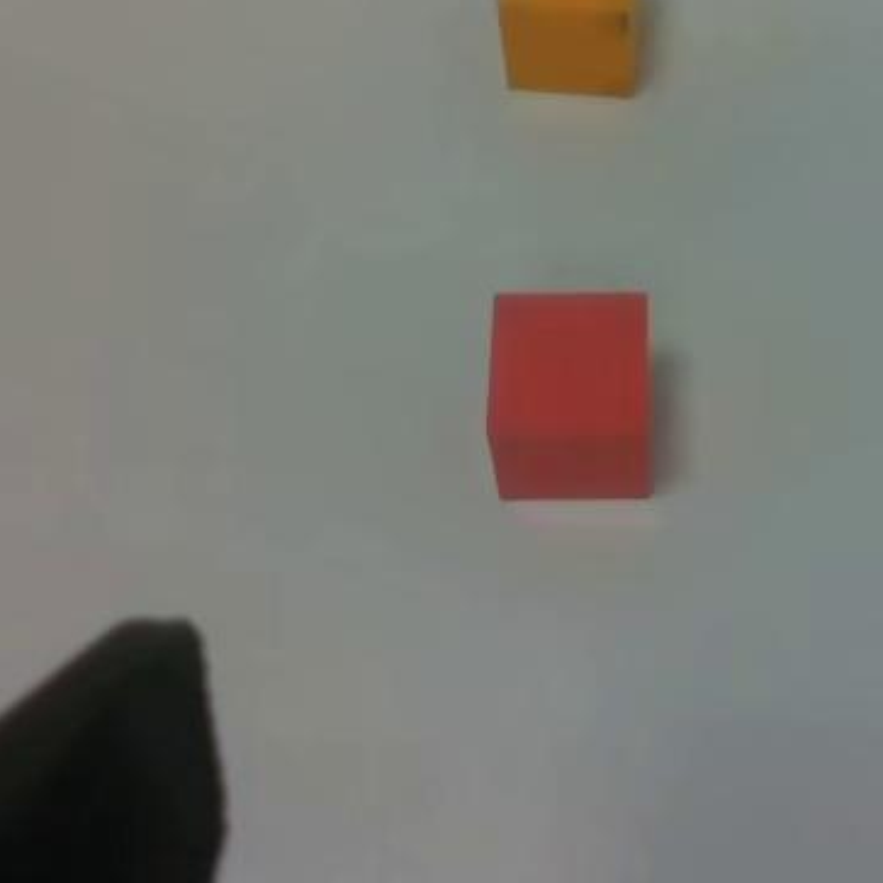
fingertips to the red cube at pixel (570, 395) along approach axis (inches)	9
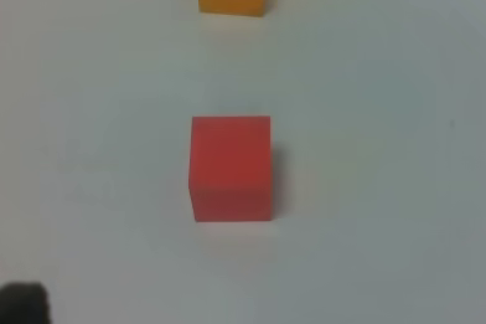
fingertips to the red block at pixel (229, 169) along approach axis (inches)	9
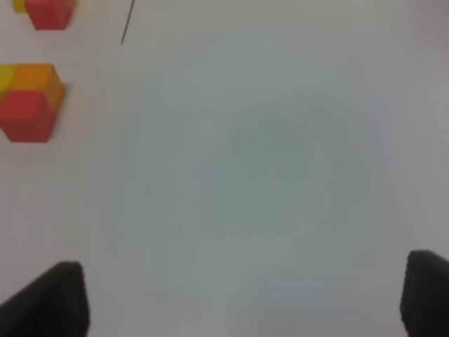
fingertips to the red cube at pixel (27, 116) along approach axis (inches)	13
